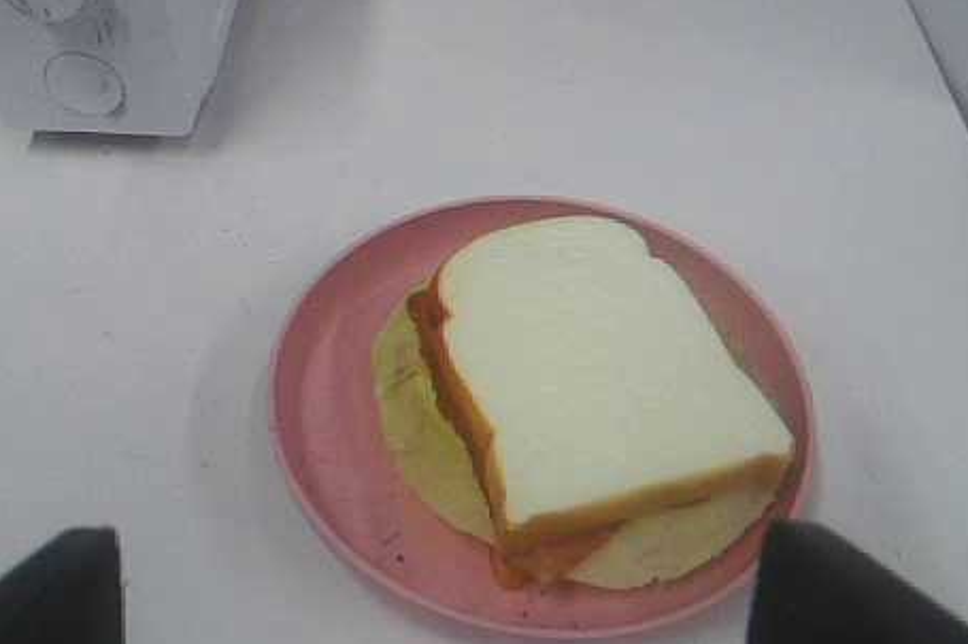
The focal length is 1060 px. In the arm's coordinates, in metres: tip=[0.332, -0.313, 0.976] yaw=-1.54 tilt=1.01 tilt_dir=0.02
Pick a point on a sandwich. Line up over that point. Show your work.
Sandwich: pixel (598, 387)
Spot straight below the gripper: below the picture
Error right in the picture ≈ 0.067 m
Error up in the picture ≈ 0.159 m
Picture right, in the arm's axes = (cos(yaw), sin(yaw)) = (cos(-1.54), sin(-1.54)) = (0.031, -1.000)
Picture up, in the arm's axes = (-sin(yaw), cos(yaw)) = (1.000, 0.031)
Move = error right * picture right + error up * picture up = 0.067 * (0.031, -1.000) + 0.159 * (1.000, 0.031) = (0.161, -0.062) m
New position = tip + move = (0.332, -0.313) + (0.161, -0.062) = (0.493, -0.375) m
Distance to move = sqrt(0.161^2 + (-0.062)^2) = 0.173 m
Lined up before moving (within 0.02 m)? 0.173 >= 0.02, so no
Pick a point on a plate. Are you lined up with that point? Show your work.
Plate: pixel (335, 409)
Spot straight below the gripper: below the picture
Error right in the picture ≈ -0.029 m
Error up in the picture ≈ 0.182 m
Picture right, in the arm's axes = (cos(yaw), sin(yaw)) = (cos(-1.54), sin(-1.54)) = (0.031, -1.000)
Picture up, in the arm's axes = (-sin(yaw), cos(yaw)) = (1.000, 0.031)
Move = error right * picture right + error up * picture up = -0.029 * (0.031, -1.000) + 0.182 * (1.000, 0.031) = (0.181, 0.035) m
New position = tip + move = (0.332, -0.313) + (0.181, 0.035) = (0.513, -0.278) m
Distance to move = sqrt(0.181^2 + 0.035^2) = 0.184 m
Lined up (within 0.02 m)? 0.184 >= 0.02, so no
